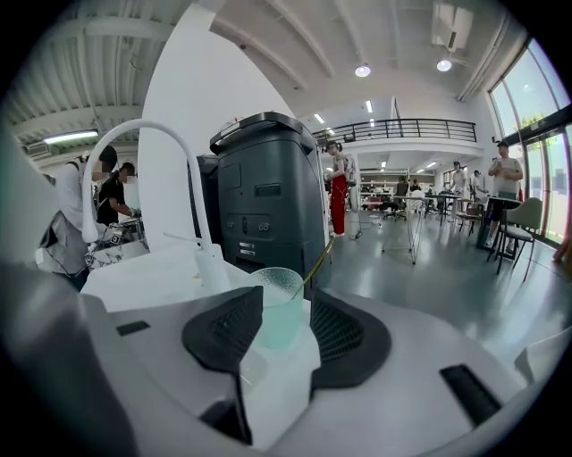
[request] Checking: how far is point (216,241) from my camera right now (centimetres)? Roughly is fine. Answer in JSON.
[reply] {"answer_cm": 91}
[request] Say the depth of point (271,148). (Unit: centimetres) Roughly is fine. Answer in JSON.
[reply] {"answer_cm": 52}
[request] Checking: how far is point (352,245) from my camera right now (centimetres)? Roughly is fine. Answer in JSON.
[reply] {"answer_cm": 169}
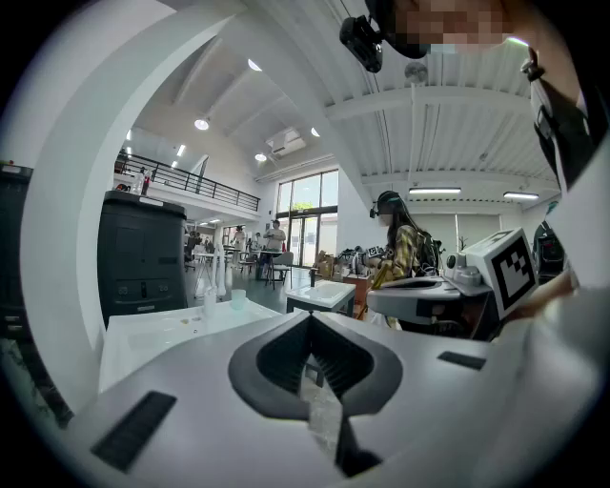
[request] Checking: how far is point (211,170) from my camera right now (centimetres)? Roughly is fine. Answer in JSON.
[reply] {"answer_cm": 487}
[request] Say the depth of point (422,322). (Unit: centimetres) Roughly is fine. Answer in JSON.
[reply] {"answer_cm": 11}
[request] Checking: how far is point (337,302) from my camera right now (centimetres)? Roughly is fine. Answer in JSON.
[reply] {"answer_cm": 102}
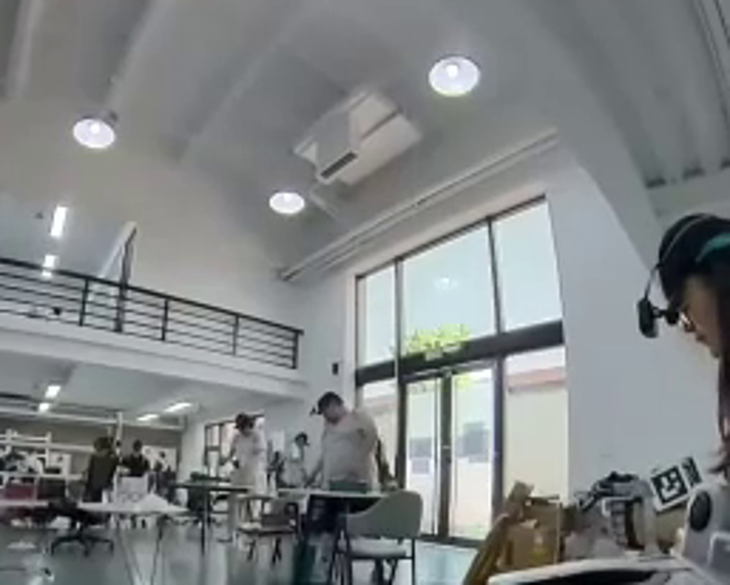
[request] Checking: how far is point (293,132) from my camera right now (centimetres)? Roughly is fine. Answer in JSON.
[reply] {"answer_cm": 578}
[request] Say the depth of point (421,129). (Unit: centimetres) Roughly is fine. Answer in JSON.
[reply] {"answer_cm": 576}
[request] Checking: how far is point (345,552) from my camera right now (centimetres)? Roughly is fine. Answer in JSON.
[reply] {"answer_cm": 210}
